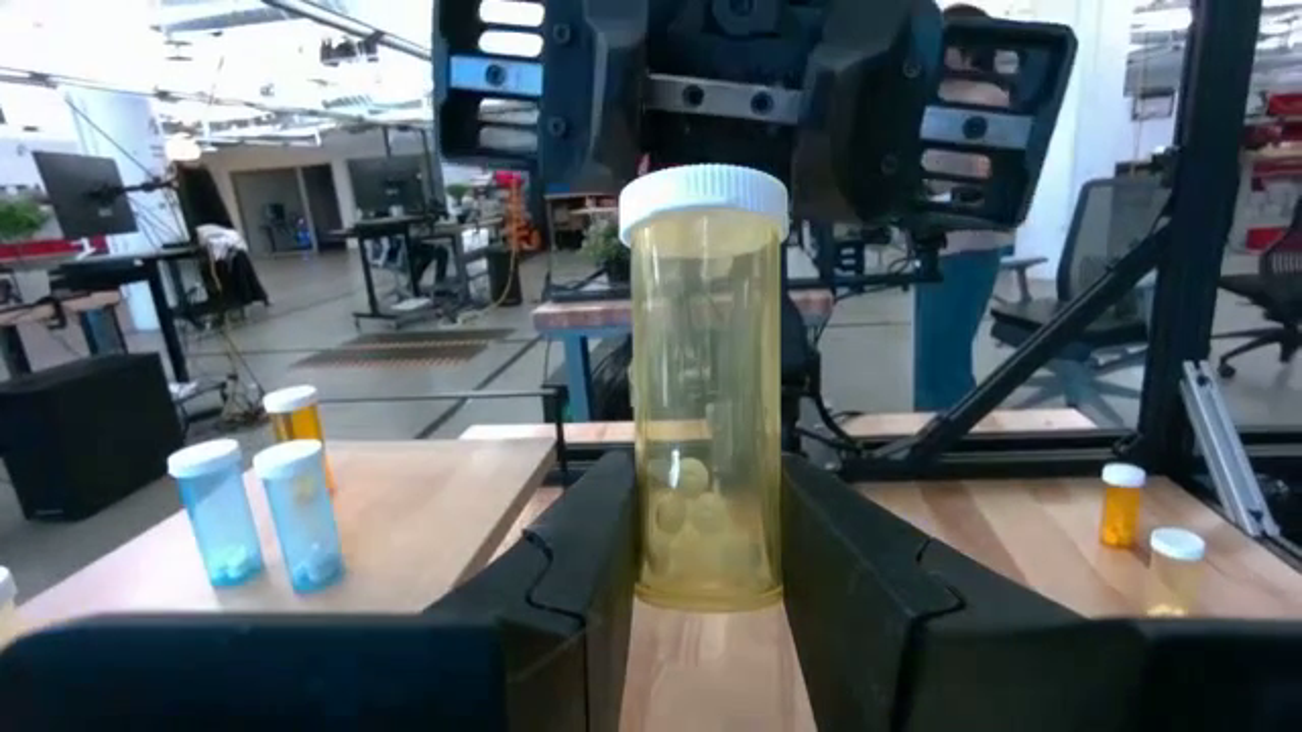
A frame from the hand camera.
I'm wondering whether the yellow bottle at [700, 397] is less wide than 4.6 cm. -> yes
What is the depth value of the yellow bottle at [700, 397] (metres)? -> Around 0.102 m.
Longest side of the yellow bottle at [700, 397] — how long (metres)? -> Roughly 0.062 m at its longest.
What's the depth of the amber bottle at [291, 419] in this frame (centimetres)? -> 36.2 cm.
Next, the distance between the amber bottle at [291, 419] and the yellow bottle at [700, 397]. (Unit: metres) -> Somewhere around 0.334 m.
